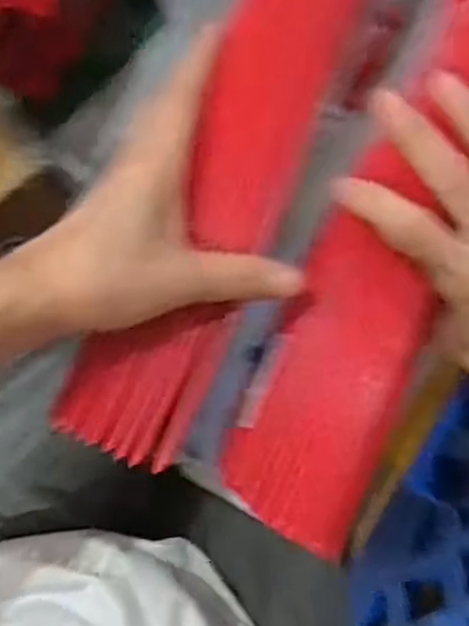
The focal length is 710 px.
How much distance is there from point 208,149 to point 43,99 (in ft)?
1.544

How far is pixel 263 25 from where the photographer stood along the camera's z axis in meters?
0.360

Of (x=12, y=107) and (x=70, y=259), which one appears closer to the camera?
(x=70, y=259)

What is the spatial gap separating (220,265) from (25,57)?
495 millimetres

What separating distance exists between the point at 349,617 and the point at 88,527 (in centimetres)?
50.3

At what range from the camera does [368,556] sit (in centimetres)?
87.1

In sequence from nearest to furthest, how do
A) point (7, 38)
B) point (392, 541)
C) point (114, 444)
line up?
1. point (114, 444)
2. point (7, 38)
3. point (392, 541)

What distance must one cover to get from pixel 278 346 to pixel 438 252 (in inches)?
3.52

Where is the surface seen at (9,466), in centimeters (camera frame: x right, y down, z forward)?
(-14.3, 9.8, 43.6)

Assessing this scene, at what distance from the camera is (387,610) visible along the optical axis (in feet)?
2.604

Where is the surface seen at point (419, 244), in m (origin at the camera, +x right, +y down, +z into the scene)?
(0.088, -0.030, 0.358)

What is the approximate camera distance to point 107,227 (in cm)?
32.4

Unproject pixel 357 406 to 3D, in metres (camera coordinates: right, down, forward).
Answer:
(0.064, 0.051, 0.378)

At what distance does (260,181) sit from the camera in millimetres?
361

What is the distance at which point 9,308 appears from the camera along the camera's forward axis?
300 millimetres

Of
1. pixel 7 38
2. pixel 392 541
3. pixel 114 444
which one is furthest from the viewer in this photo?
pixel 392 541

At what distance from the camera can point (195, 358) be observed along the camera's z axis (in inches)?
13.97

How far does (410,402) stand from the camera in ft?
3.103

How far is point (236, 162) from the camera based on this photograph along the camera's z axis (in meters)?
0.355

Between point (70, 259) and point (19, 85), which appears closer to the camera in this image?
point (70, 259)

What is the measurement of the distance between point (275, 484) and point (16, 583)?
0.557 ft
